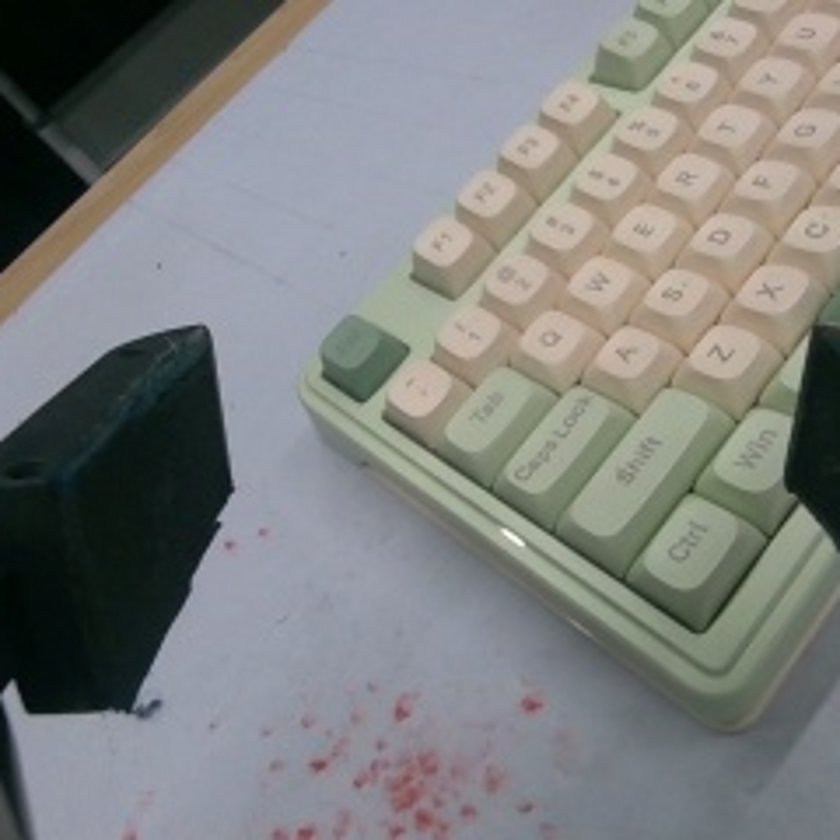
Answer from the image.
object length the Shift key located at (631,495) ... 0.040m
